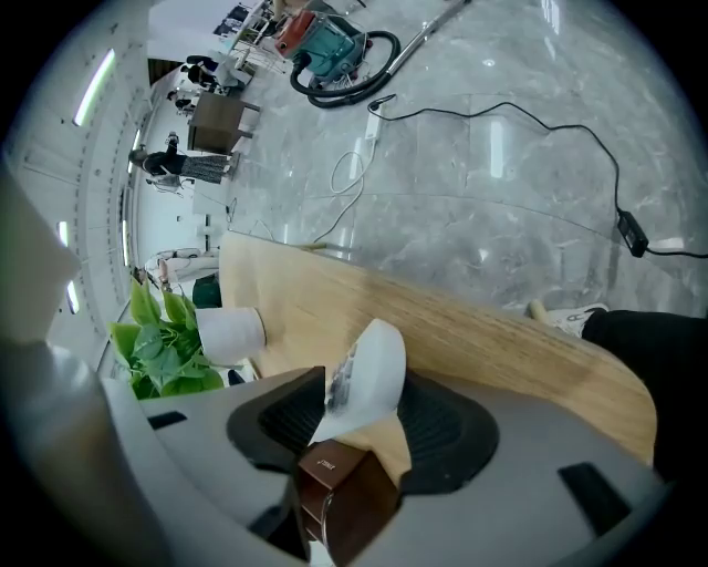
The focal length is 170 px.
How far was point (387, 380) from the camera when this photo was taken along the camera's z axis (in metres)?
0.073

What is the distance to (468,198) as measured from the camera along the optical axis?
39.9 centimetres

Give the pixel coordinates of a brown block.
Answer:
(337,492)

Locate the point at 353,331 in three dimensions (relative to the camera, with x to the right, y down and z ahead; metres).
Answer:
(-0.003, 0.036, 0.126)

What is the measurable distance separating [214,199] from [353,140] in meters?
3.023

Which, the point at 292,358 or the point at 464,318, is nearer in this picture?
the point at 464,318

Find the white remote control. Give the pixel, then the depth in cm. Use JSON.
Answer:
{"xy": [365, 377], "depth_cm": 7.6}

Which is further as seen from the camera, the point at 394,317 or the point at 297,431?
the point at 394,317

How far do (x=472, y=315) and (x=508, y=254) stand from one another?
461mm

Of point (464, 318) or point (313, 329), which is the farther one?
point (313, 329)

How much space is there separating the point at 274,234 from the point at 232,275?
2.953ft

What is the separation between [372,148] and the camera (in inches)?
22.01

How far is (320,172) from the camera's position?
2.496 feet

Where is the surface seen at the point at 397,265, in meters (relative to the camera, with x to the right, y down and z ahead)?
(0.144, -0.070, 0.576)

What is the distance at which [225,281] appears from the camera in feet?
1.459

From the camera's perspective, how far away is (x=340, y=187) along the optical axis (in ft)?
2.270

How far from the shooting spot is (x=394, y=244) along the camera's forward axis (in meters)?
0.571

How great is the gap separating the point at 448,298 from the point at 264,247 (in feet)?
0.743

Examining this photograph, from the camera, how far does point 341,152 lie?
0.658 metres
